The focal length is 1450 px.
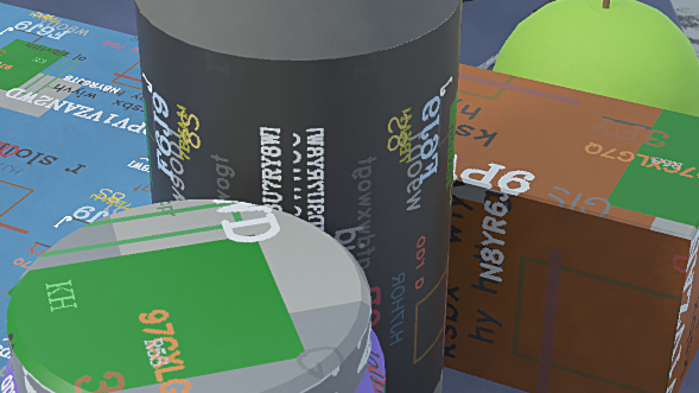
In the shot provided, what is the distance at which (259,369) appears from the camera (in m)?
0.271

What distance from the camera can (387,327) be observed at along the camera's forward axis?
35.3 centimetres

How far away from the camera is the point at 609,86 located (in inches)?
19.37

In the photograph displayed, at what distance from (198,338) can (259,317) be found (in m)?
0.013

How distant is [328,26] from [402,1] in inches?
0.69

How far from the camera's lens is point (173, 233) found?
0.309 metres

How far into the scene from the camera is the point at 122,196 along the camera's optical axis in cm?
43.2

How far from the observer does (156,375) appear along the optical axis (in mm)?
269

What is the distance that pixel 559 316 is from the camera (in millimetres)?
425

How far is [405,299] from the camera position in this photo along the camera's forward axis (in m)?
0.353

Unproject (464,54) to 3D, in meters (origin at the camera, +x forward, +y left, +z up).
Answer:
(0.637, -0.050, 0.062)

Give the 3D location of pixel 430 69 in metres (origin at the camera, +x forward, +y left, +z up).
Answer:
(0.323, -0.018, 0.028)

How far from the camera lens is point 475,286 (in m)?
0.433

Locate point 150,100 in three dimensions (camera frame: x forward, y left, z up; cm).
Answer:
(33.6, 4.6, 2.2)
